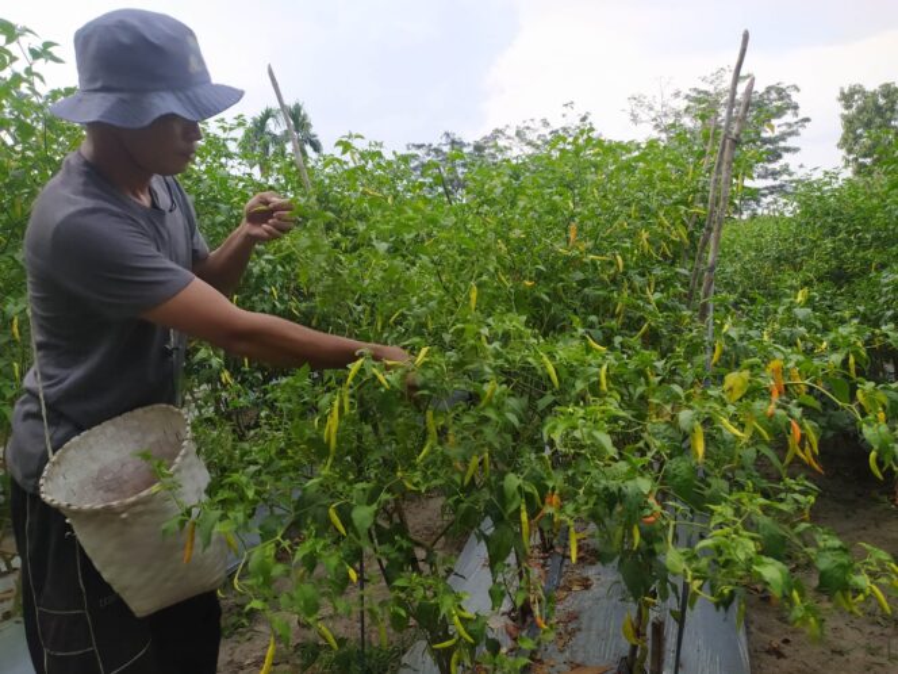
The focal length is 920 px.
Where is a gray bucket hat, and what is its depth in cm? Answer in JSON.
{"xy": [141, 72], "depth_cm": 163.8}
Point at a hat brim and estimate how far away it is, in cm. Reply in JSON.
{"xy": [146, 104], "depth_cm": 163.4}
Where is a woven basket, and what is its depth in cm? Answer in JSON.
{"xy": [135, 505], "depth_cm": 157.9}
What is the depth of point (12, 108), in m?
2.347
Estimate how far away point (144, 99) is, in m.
1.638
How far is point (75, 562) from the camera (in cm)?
170.5
